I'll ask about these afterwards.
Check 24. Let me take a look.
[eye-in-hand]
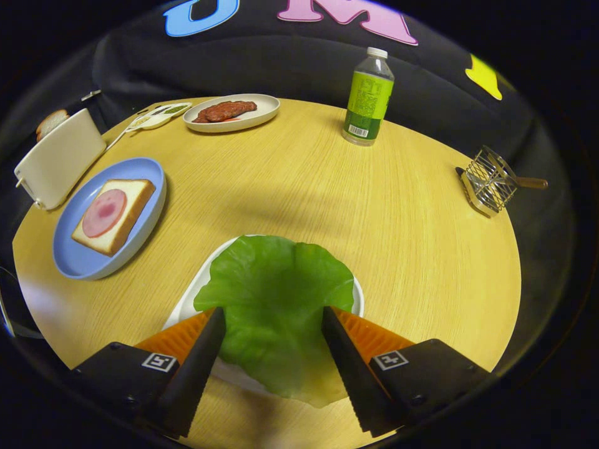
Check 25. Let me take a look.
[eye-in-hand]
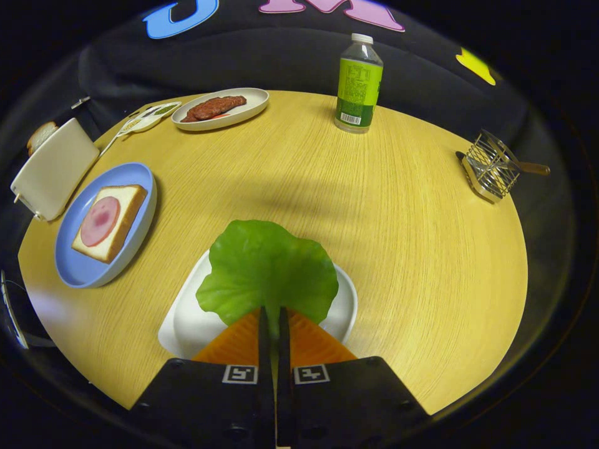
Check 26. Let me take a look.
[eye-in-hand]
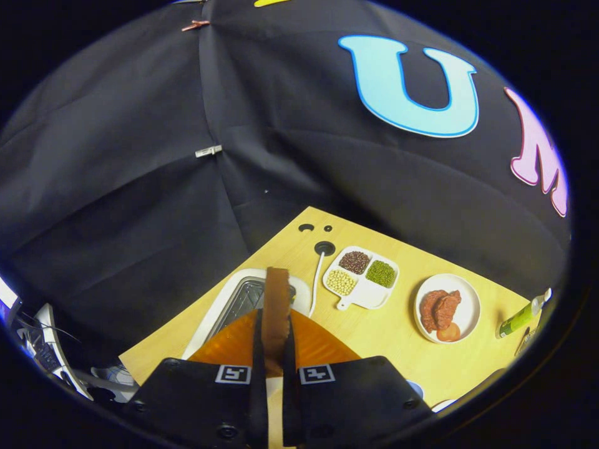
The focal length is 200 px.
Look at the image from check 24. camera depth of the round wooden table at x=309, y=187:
10 in.
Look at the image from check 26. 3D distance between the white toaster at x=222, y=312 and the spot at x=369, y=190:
20 in.
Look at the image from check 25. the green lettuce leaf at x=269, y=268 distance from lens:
6 in.
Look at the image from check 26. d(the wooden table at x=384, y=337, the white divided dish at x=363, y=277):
6 in.
